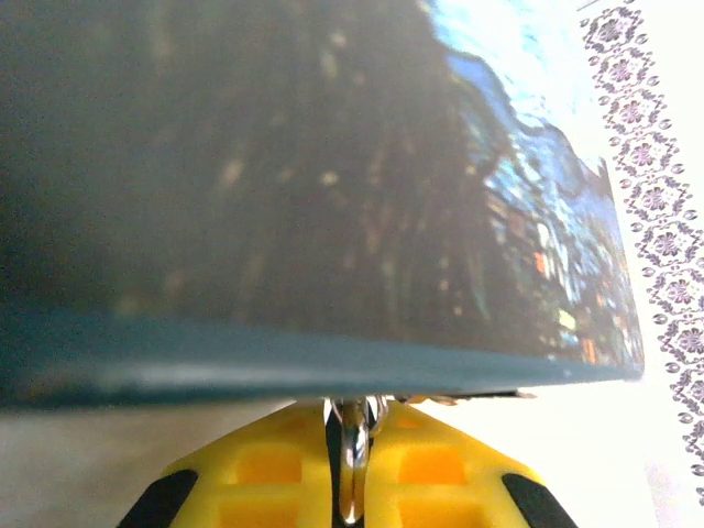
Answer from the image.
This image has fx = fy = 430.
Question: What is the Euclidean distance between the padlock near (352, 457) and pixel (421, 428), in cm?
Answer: 1.6 cm.

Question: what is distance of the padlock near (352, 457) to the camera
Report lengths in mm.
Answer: 67 mm.

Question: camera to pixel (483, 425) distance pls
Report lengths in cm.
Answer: 19.9 cm.

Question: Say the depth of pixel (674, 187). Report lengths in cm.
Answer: 53.0 cm.

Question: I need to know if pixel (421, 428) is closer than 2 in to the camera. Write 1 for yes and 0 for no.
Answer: 0

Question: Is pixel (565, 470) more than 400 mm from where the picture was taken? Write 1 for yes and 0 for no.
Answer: 0

